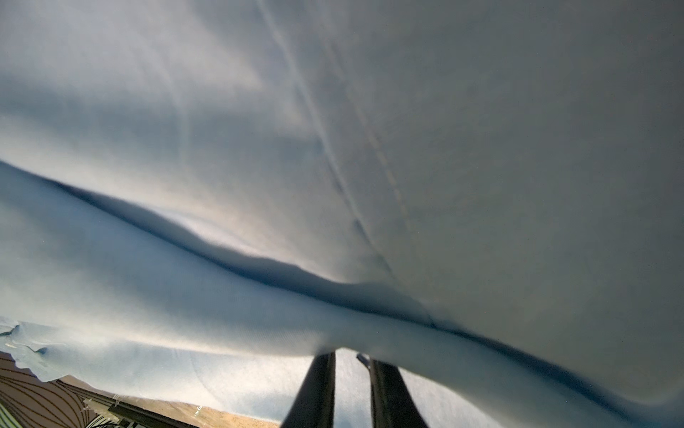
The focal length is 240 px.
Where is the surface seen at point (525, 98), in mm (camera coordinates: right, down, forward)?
(38, -23, 52)

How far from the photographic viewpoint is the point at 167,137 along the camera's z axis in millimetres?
63

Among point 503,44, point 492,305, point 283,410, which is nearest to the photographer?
point 503,44

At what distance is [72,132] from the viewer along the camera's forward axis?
6.7cm

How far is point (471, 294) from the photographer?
7.7 centimetres

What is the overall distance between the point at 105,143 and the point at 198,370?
0.13 meters

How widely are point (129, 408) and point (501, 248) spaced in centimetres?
62.1

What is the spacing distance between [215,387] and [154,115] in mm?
152

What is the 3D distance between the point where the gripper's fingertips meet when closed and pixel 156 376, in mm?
144

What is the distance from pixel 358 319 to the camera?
0.295 feet

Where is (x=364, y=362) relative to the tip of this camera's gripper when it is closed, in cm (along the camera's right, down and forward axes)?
(0.7, 1.0, 0.8)

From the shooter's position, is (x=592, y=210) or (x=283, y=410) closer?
(x=592, y=210)

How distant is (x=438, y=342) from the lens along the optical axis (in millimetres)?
86

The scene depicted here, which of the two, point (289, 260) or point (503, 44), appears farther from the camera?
point (289, 260)

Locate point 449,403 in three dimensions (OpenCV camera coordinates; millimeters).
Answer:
(41, 76, 100)

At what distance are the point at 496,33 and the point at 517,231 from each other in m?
0.04

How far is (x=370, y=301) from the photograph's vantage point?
9.0 cm

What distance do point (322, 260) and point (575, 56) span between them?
8.1cm

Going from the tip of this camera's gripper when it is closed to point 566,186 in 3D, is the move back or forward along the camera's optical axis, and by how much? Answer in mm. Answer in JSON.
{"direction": "back", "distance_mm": 36}

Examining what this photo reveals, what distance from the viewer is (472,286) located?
7.6 centimetres

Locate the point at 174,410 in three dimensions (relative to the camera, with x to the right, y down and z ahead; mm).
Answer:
(-225, 237, 304)

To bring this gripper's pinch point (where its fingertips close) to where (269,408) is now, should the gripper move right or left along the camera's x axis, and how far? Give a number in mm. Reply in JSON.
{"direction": "left", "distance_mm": 47}

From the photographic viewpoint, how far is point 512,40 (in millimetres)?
48

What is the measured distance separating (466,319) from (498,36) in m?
0.08

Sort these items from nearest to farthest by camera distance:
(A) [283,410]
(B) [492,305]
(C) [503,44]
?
(C) [503,44]
(B) [492,305]
(A) [283,410]

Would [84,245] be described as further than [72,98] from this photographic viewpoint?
Yes

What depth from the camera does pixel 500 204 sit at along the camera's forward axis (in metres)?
0.06
